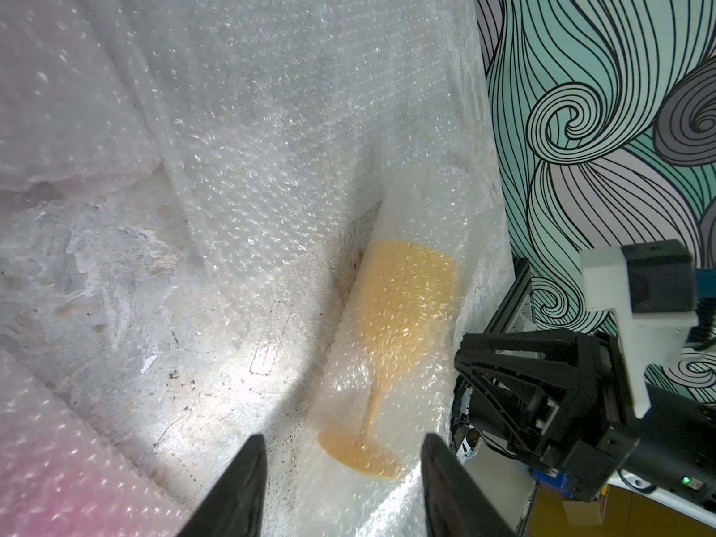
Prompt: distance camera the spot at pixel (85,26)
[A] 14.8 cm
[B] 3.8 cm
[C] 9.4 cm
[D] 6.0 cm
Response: [A] 14.8 cm

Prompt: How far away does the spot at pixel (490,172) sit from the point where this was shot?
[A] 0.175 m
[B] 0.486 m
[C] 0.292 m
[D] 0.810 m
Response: [B] 0.486 m

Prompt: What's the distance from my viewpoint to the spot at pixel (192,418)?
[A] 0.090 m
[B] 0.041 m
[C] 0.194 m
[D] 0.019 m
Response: [C] 0.194 m

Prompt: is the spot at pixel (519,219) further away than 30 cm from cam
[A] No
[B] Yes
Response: [B] Yes

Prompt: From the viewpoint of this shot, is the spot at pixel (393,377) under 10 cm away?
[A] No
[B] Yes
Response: [A] No

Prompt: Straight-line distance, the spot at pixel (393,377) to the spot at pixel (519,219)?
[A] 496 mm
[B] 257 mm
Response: [A] 496 mm

